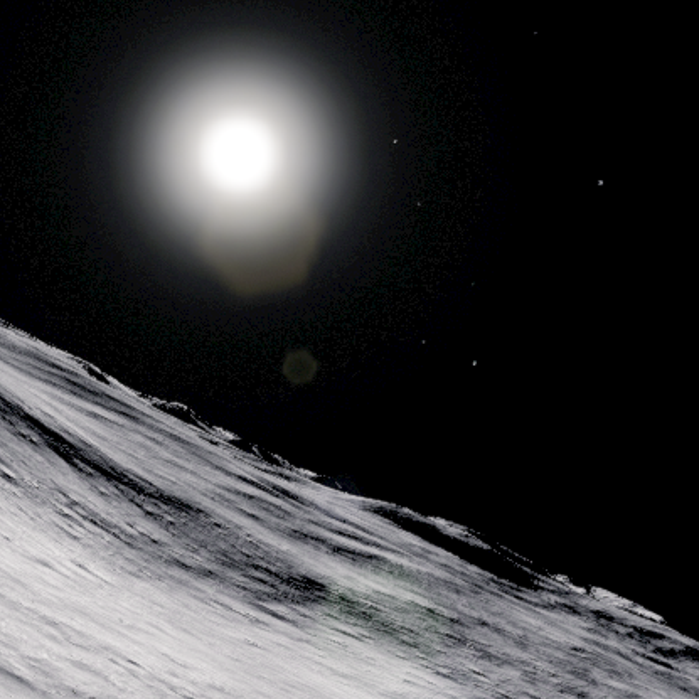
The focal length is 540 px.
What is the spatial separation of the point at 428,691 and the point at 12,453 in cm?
2724

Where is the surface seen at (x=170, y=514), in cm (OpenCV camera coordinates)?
(-1412, 1322, 4007)

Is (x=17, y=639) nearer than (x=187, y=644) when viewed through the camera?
Yes

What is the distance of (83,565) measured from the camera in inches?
710

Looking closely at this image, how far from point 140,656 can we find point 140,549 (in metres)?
19.1

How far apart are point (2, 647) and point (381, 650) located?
29246 mm

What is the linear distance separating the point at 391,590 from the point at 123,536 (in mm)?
37250

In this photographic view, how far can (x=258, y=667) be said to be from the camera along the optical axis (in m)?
16.3

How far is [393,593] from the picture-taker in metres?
55.3

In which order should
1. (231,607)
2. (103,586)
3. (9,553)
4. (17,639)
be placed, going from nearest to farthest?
(17,639) < (9,553) < (103,586) < (231,607)

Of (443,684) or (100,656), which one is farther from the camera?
(443,684)

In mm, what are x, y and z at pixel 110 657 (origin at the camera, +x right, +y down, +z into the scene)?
(-4479, 5789, 9062)

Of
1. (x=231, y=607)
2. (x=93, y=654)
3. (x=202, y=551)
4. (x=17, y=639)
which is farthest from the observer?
(x=202, y=551)

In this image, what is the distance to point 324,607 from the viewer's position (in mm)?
36104

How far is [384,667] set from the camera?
2772cm

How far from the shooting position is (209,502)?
5398 cm

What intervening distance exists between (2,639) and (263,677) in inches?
406

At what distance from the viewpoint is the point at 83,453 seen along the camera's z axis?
41.7 metres

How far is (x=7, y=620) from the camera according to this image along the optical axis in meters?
7.99

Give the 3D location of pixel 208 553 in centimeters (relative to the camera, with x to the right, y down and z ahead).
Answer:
(-999, 1450, 3552)

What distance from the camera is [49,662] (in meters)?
7.24

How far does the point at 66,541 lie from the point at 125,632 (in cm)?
1130
